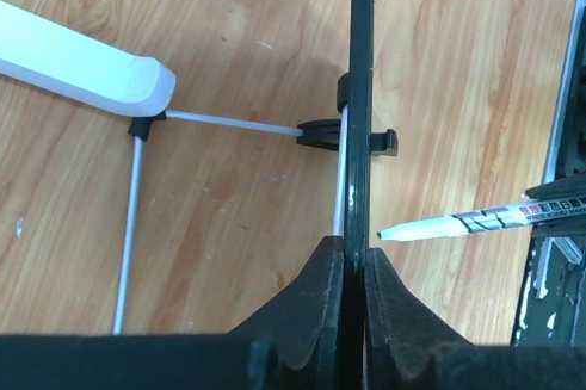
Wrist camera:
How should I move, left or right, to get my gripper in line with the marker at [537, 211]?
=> Going by the photo, right.
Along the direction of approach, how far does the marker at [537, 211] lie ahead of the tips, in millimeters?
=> About 54 mm.
